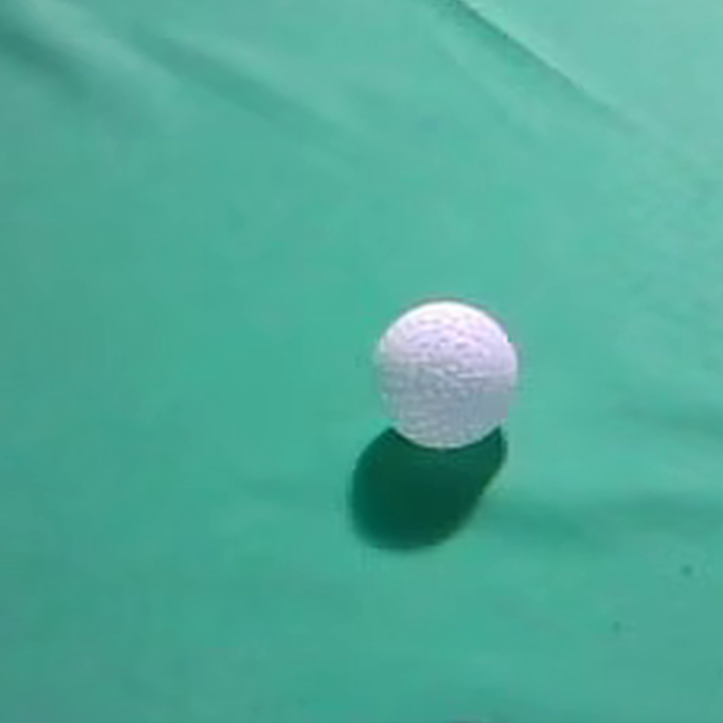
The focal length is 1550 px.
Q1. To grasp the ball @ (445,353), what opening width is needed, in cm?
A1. Close to 3.4 centimeters.

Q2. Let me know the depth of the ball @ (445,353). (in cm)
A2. The depth is 37.8 centimeters.

